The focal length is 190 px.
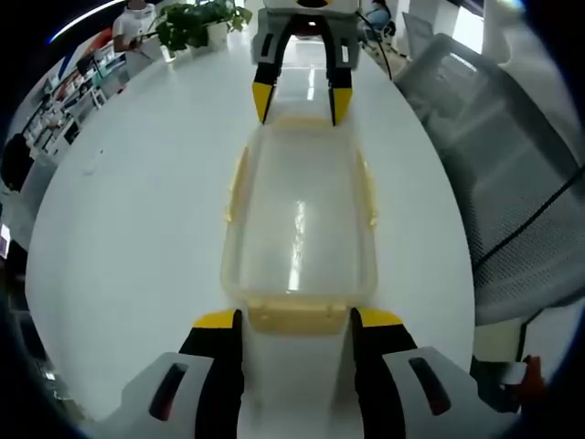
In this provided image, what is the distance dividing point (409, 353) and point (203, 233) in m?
0.161

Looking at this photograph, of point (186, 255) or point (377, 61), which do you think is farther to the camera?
point (377, 61)

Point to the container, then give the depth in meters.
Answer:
(300, 219), 0.154 meters

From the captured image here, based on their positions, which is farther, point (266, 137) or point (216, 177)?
point (266, 137)

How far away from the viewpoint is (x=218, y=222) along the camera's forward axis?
15.3 cm

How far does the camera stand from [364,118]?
0.218m

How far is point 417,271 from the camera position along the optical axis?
0.134 m

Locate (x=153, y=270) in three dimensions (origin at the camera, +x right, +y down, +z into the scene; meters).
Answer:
(-0.129, 0.045, 0.133)

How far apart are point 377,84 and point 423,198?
258 mm

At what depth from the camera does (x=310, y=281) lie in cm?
13.3

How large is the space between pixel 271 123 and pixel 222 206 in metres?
0.120

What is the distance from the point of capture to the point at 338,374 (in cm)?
10.2

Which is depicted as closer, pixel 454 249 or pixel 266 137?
pixel 454 249

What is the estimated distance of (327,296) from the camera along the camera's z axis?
128 mm

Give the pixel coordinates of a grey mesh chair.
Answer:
[499,174]

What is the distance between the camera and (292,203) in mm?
161

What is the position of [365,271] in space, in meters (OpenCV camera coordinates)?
(0.050, 0.038, 0.136)

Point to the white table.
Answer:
(137, 228)

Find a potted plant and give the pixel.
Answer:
(196, 20)

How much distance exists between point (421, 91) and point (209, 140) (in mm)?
365

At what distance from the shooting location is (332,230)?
0.150 meters
